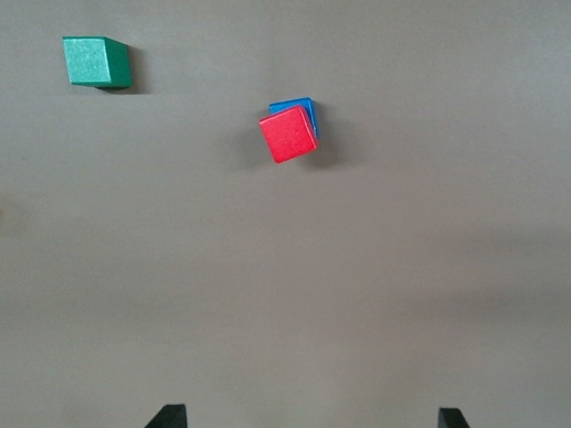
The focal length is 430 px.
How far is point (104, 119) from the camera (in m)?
0.545
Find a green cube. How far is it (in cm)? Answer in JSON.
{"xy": [97, 60], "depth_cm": 47.8}
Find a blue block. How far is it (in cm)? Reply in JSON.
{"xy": [274, 107], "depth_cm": 50.3}
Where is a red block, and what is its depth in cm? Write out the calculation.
Location: (287, 129)
Edges: (280, 111), (297, 156)
Apparent size = √((297 − 280)² + (156 − 111)²) = 48 px
Real size ≈ 4.9 cm
Distance = focal length × real size / apparent size = 430 × 4.9 / 48 = 43.9 cm
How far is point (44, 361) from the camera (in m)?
0.651
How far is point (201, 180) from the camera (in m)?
0.569
